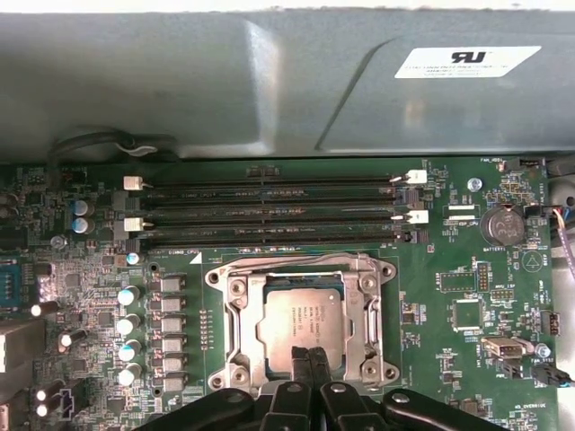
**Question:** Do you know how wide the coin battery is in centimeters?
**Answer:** 2.4

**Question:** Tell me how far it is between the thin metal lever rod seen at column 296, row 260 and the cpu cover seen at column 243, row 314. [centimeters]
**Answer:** 3.9

